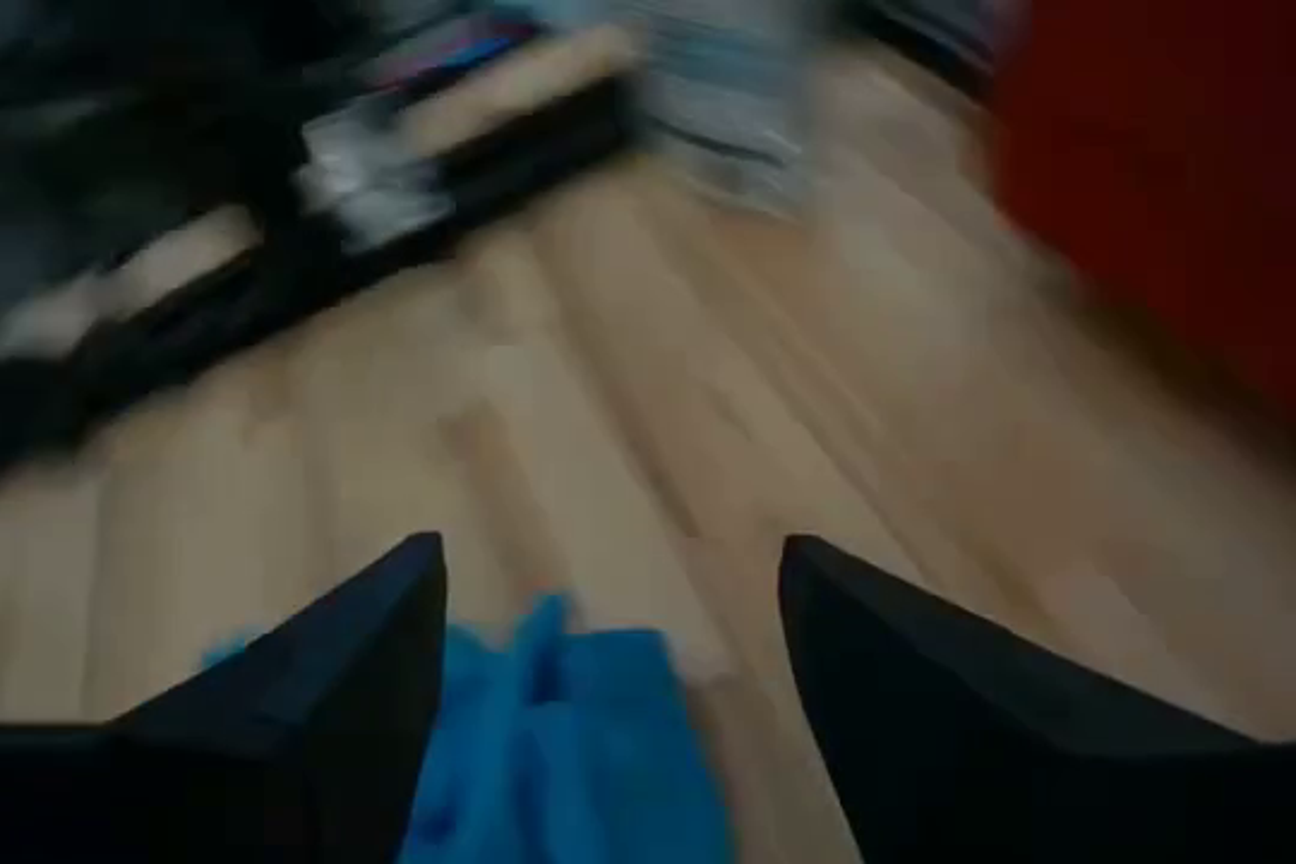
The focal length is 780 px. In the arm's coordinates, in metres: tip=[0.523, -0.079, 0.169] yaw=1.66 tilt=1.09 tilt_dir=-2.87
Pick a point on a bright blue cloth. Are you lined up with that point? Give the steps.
Bright blue cloth: at (567, 781)
Going straight down, the gripper lands at: (760, 844)
Error right in the image ≈ -0.057 m
Error up in the image ≈ 0.019 m
Image right, in the arm's axes = (cos(yaw), sin(yaw)) = (cos(1.66), sin(1.66)) = (-0.089, 0.996)
Image up, in the arm's axes = (-sin(yaw), cos(yaw)) = (-0.996, -0.089)
Move = error right × image right + error up × image up = -0.057 × (-0.089, 0.996) + 0.019 × (-0.996, -0.089) = (-0.014, -0.058) m
Target = tip + move = (0.523, -0.079) + (-0.014, -0.058) = (0.509, -0.137) m
Distance to move = √((-0.014)² + (-0.058)²) = 0.060 m
Lined up (within 0.02 m)? 0.060 ≥ 0.02, so no
